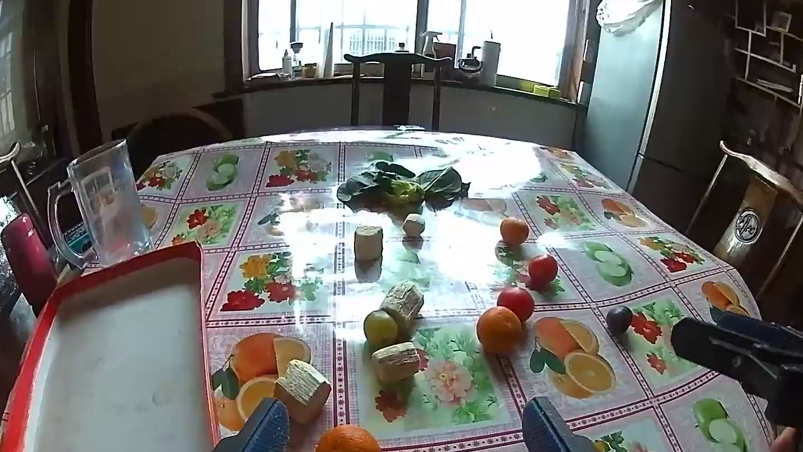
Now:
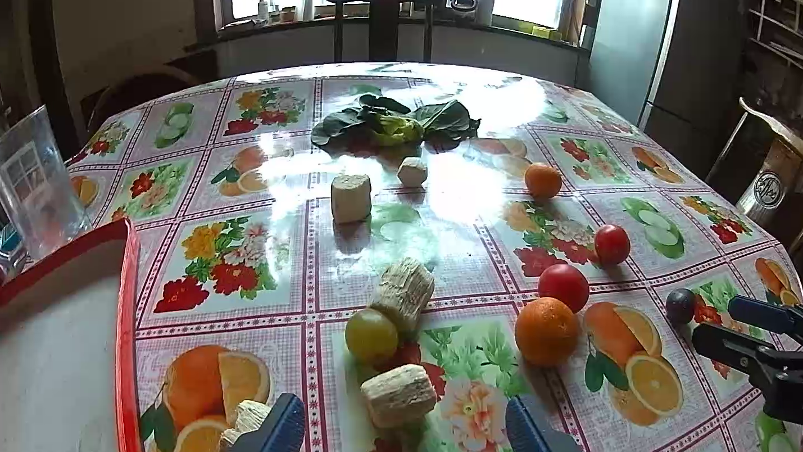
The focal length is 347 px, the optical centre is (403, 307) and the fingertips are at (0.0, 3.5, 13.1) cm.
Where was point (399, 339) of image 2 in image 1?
[398, 331]
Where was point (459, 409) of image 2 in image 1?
[436, 376]
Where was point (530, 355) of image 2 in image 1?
[487, 345]
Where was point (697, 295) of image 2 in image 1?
[636, 312]
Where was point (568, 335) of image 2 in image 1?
[512, 330]
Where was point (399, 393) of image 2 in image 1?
[396, 355]
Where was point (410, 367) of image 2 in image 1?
[404, 343]
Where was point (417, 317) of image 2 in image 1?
[411, 319]
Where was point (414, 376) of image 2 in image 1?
[406, 347]
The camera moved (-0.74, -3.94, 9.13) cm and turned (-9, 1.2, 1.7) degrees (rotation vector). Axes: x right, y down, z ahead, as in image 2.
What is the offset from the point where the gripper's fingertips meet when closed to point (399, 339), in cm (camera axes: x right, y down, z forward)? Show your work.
Match in image 1: (398, 331)
Lens distortion: small
Corrected for the turn = (398, 331) rotated by (9, -1.2, -1.7) degrees = (391, 277)
Shift in y = 277 − 339 = -62 px
Pixels from centre = 277 − 307 = -30 px
Depth = (focal length × move down − pixels from centre × move ahead) ÷ shift = (347 × (-3.94) − (-30) × 9.13) ÷ (-62) = (-1367.18 − (-273.9)) ÷ (-62) = -1093.28 ÷ (-62) = 17.6 cm
Right of the camera = (x − centre x) × depth ÷ focal length = (399 − 403) × 17.6 ÷ 347 = -0.2 cm
Down from the camera = (y − centre y) × depth ÷ focal length = (339 − 307) × 17.6 ÷ 347 = 1.6 cm
From the fingertips = (right, down, depth) − fingertips = (-0.2, 1.6, 17.6) − (0.0, 3.5, 13.1) = (-0.2, -1.9, 4.5) cm
Would closing now pinch that exact spot? no
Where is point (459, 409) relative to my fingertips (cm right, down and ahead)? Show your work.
Match in image 1: (436, 376)
Lens distortion: small
Corrected for the turn = (436, 376) rotated by (9, -1.2, -1.7) degrees = (429, 320)
Shift in y = 320 − 409 = -89 px
Pixels from centre = 320 − 307 = 13 px
Depth = (focal length × move down − pixels from centre × move ahead) ÷ shift = (347 × (-3.94) − 13 × 9.13) ÷ (-89) = (-1367.18 − 118.69) ÷ (-89) = -1485.87 ÷ (-89) = 16.7 cm
Right of the camera ≈ 2.8 cm
Down from the camera ≈ 5.1 cm
From the fingertips = (right, down, depth) − fingertips = (2.8, 5.1, 16.7) − (0.0, 3.5, 13.1) = (2.8, 1.6, 3.6) cm
Would closing now pinch that exact spot? no
